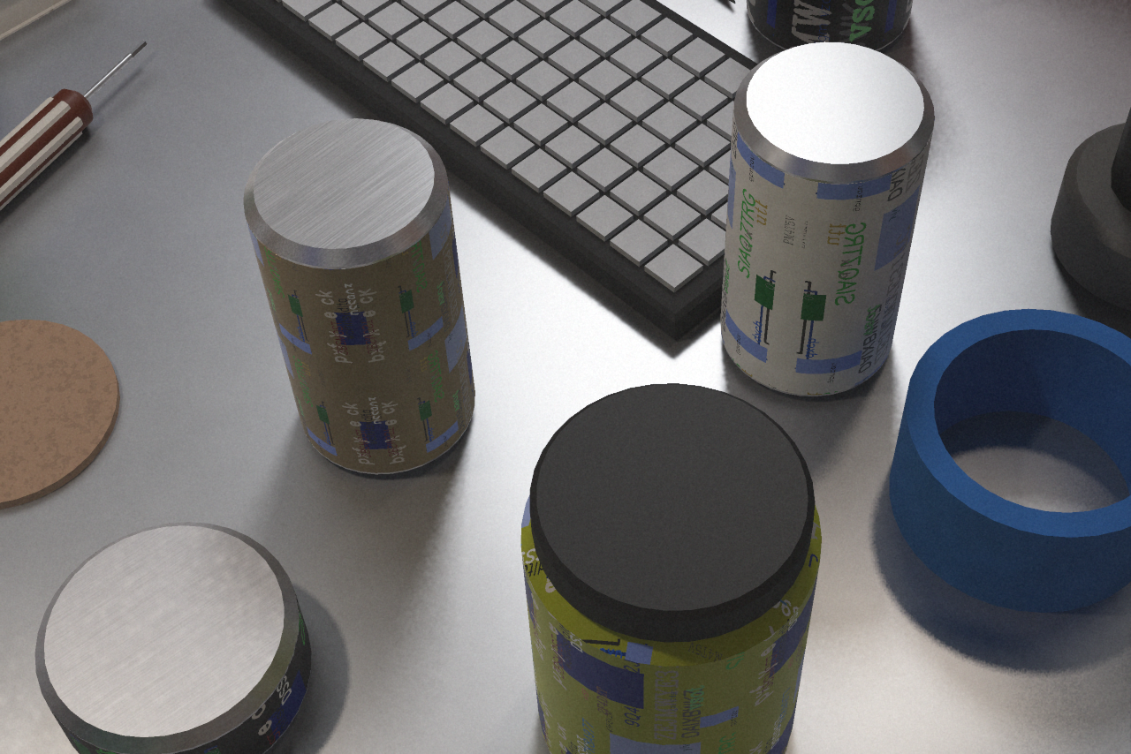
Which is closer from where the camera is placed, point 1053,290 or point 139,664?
point 139,664

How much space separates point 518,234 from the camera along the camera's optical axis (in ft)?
2.245

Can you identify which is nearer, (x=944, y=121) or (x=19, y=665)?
(x=19, y=665)

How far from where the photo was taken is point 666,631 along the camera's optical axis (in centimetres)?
43.3

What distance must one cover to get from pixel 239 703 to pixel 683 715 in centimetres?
14.6

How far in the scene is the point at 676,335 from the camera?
64.4cm

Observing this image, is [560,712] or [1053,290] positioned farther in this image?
[1053,290]

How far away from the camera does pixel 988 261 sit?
0.666 m

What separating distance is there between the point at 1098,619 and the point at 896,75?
0.196m

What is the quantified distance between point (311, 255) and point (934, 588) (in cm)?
24.1

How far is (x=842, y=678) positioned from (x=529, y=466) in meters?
0.137

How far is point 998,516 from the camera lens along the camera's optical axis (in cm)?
53.7

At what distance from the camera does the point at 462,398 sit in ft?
1.985

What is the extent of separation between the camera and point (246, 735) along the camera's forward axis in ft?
1.731

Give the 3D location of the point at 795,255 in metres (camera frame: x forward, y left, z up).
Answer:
(0.565, -0.078, 0.041)

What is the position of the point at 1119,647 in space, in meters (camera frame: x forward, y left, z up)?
(0.560, -0.185, -0.091)

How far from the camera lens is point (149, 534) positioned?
56.0cm

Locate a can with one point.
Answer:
(365, 291)
